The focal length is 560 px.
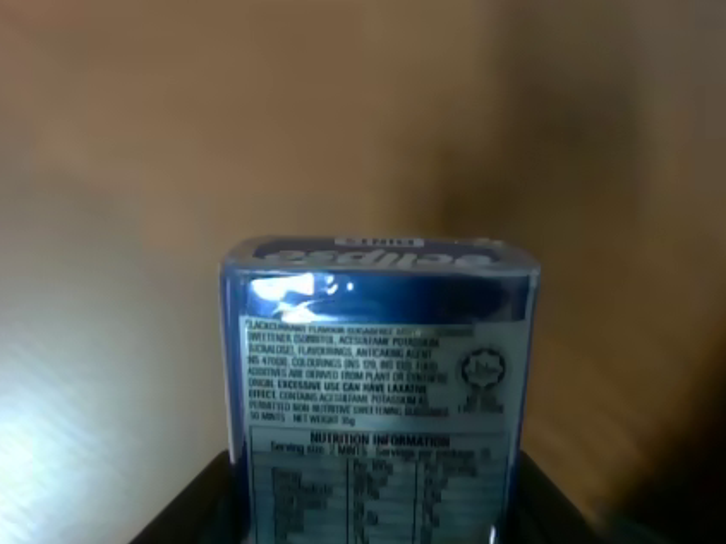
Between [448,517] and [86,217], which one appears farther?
[86,217]

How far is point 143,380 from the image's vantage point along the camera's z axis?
21.7cm

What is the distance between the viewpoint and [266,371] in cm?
6.7

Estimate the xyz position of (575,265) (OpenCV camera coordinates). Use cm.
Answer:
(9.7, -0.3, 25.4)

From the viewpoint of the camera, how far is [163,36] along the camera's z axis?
0.224 metres

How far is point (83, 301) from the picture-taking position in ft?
0.703

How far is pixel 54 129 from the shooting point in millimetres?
214

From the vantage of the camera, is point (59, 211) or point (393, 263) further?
point (59, 211)

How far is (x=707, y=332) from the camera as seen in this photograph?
0.265 m

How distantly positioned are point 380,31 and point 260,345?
0.208m

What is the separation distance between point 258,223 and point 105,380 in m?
0.085

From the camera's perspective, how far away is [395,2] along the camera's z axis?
9.53 inches

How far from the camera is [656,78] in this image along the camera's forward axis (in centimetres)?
26.5

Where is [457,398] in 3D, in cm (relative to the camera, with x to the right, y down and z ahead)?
(1.1, 1.5, 6.7)

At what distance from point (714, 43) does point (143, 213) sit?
0.915 ft

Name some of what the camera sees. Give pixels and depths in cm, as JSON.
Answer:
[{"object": "blue box", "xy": [371, 361], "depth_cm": 6.6}]

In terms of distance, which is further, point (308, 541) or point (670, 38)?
point (670, 38)

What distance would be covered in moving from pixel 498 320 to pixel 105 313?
19.0 cm
